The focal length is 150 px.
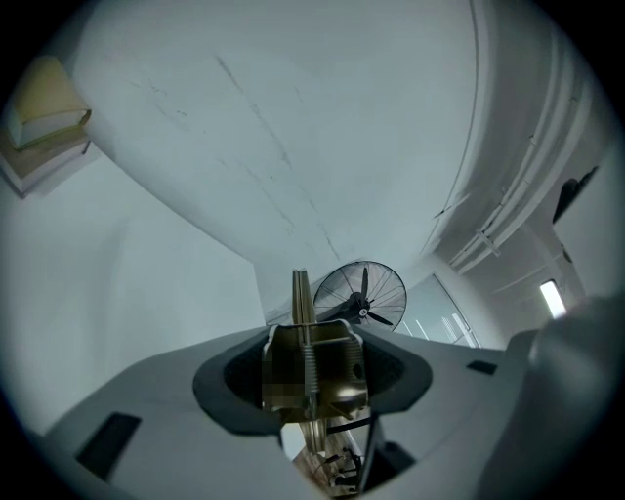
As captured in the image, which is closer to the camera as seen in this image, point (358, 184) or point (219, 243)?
point (219, 243)

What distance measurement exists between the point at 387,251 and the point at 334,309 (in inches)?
26.83

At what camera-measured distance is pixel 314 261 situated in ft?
2.823

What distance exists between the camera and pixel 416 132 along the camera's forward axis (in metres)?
0.420

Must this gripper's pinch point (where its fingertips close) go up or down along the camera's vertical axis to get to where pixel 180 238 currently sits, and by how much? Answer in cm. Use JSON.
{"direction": "up", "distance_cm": 8.5}

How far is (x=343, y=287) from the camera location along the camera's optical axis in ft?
3.745

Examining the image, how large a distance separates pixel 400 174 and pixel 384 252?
2.472ft

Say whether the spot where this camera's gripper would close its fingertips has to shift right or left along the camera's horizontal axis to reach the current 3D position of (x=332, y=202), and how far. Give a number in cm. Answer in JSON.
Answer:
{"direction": "right", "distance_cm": 7.4}

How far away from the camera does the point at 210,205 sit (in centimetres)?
38.2

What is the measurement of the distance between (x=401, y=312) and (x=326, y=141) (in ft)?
4.310

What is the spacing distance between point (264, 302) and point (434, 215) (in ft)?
5.226

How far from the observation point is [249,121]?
0.873ft

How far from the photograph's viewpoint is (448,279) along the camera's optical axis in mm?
1869

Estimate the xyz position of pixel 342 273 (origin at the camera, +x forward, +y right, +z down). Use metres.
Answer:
(1.086, 0.227, 0.169)

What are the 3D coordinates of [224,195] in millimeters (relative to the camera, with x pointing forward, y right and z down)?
(380, -258, -164)

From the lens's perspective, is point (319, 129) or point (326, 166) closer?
point (319, 129)

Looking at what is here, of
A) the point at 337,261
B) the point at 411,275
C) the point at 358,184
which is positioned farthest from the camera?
the point at 411,275

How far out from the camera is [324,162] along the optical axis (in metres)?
0.426

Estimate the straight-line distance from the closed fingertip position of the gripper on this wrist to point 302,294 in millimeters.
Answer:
31

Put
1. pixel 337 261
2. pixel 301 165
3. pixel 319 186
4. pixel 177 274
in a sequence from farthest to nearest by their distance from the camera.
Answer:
pixel 337 261 → pixel 319 186 → pixel 301 165 → pixel 177 274

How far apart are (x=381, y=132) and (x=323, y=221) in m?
0.408

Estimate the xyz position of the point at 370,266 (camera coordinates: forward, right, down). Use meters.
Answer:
(1.060, 0.440, 0.110)

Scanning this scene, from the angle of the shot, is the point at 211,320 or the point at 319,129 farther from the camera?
the point at 319,129

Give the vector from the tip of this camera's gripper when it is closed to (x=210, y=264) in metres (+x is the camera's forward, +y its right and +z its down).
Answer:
(0.249, -0.288, -0.018)

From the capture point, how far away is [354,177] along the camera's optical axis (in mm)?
511

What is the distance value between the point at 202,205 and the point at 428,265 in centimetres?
288.0

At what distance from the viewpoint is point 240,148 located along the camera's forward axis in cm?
30.8
